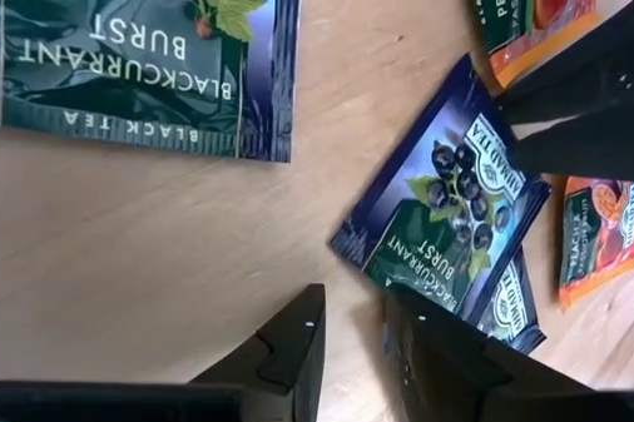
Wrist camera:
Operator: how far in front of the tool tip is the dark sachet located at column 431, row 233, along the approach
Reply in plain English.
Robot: The along-axis distance from the fingertips to the dark sachet located at column 431, row 233 works out to 1.7 cm.
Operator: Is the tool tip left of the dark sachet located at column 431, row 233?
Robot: yes
